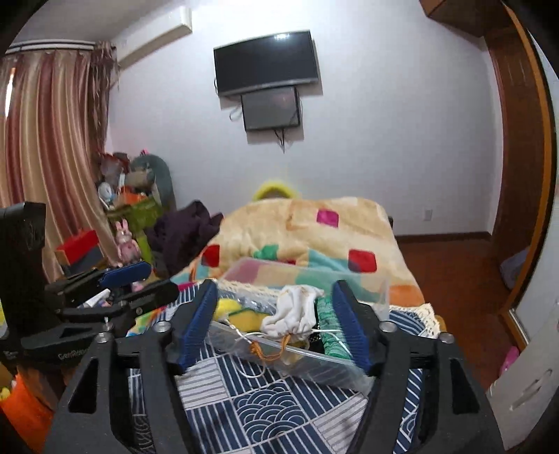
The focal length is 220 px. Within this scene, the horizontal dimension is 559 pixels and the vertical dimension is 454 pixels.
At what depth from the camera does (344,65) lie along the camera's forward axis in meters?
1.12

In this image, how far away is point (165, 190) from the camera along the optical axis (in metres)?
1.62

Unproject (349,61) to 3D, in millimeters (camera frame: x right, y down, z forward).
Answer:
(545, -1219, 1102)

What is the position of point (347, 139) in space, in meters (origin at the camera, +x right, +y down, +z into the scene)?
(0.533, -0.663, 1.372)

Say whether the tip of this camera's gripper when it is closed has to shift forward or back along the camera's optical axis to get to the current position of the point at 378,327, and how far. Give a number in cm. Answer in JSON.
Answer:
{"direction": "back", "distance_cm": 5.4}

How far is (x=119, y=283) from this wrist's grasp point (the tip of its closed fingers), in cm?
15.9

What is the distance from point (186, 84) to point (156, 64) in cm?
46.2

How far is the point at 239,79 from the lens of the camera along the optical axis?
1.24 metres

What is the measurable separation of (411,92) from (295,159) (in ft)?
3.54

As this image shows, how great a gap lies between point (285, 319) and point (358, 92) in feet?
5.17

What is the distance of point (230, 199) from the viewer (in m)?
1.73

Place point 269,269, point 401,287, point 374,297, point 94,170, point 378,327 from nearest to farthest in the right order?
point 378,327 → point 374,297 → point 269,269 → point 401,287 → point 94,170

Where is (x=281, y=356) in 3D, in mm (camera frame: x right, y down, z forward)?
(10, 138, 212)

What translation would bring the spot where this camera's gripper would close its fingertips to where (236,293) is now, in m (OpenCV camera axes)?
(-0.068, 0.076, 0.252)

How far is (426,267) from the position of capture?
1.28 metres

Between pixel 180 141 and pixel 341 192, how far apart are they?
137.4cm

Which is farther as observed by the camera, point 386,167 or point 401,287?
point 386,167

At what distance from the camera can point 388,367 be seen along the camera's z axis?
54 mm

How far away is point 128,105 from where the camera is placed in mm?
1476

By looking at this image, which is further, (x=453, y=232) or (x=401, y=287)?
(x=453, y=232)

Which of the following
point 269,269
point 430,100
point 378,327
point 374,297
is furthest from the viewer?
point 430,100

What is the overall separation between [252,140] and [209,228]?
940 mm

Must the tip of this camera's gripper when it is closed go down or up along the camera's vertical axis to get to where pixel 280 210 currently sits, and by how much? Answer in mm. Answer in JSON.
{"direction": "up", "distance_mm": 124}

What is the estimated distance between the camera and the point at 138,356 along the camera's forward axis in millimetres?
61

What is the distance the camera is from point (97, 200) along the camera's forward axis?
1.38m

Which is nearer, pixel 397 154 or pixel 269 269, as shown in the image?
pixel 269 269

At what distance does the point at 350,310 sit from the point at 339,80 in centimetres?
161.6
